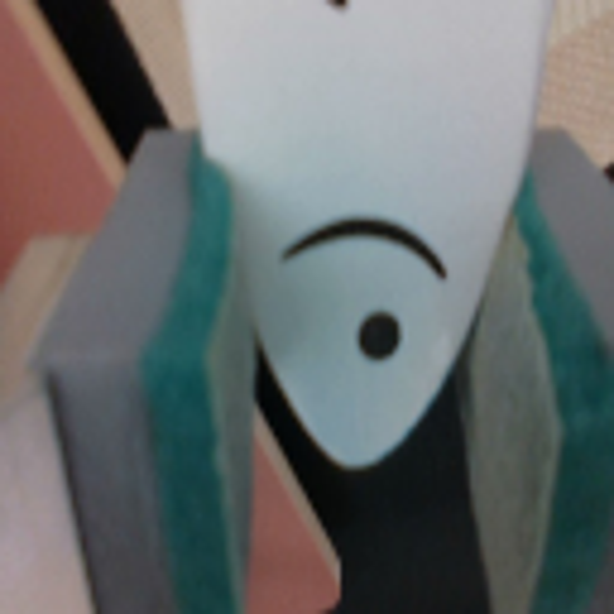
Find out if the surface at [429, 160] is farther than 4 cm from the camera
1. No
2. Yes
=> 2
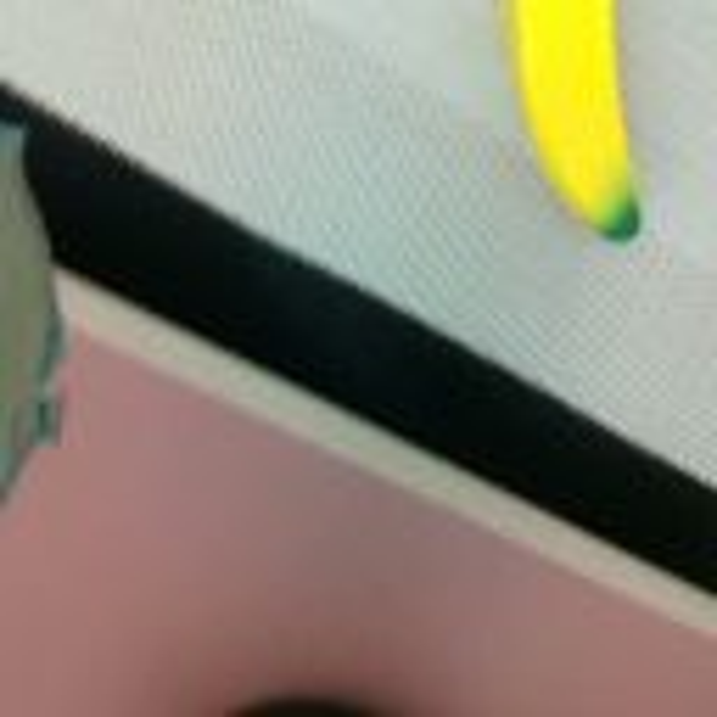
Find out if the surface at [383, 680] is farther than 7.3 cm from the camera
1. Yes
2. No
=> 1
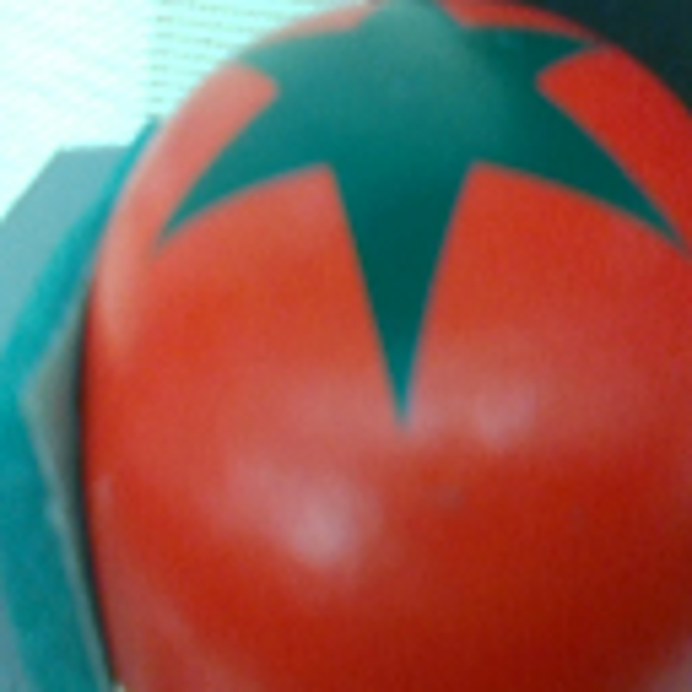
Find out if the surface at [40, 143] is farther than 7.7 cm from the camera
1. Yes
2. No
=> 1
